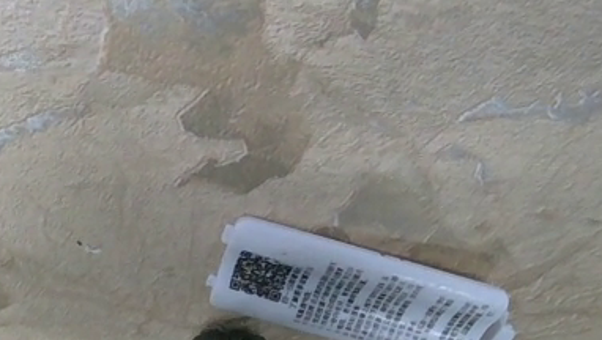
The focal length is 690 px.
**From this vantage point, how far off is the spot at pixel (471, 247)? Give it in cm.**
13.8 centimetres.

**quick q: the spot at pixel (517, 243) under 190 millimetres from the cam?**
Yep.

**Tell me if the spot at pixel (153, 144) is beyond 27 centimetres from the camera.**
Nope.

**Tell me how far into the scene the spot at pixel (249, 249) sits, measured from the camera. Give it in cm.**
13.1 centimetres.

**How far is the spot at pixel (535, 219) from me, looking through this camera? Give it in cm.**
13.5 centimetres.

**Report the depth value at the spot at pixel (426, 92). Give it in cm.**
11.7 centimetres.

